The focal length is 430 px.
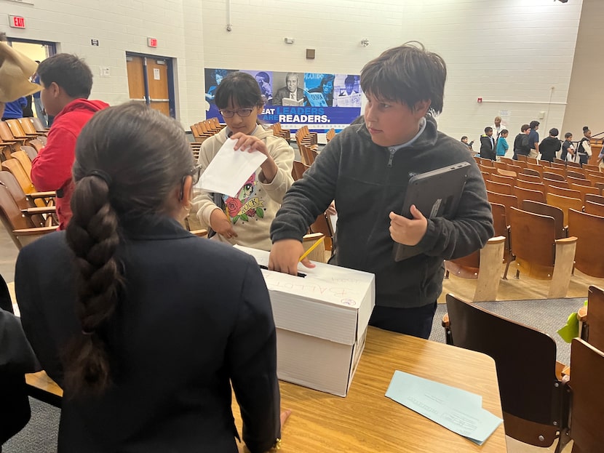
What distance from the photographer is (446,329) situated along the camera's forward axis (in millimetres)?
1613

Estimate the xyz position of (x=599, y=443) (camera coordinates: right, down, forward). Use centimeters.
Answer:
(82, 59, 118)

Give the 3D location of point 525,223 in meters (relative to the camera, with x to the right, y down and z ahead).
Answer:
(1.61, -0.02, 3.11)

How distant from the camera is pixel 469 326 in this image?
144 cm

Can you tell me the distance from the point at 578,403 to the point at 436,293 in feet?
1.71

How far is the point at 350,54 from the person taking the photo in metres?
11.7

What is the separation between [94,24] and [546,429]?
26.2 ft

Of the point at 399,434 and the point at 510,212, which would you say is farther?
the point at 510,212

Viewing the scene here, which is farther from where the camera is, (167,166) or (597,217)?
(597,217)

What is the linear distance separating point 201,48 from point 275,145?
941 centimetres

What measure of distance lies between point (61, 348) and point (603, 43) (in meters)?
14.2

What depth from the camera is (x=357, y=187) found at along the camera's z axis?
1232mm

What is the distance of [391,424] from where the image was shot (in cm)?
91

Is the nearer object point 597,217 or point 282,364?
point 282,364

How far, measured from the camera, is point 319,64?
11.5 meters

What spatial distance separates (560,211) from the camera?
132 inches

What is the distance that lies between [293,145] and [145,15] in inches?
185

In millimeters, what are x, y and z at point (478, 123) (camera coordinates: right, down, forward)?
(4827, -2806, 11766)

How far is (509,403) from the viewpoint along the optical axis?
56.2 inches

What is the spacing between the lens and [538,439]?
142cm

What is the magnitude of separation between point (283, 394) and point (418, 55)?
0.90 metres

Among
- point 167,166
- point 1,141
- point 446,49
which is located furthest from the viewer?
point 446,49

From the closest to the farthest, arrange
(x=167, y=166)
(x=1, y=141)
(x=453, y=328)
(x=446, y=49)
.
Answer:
1. (x=167, y=166)
2. (x=453, y=328)
3. (x=1, y=141)
4. (x=446, y=49)
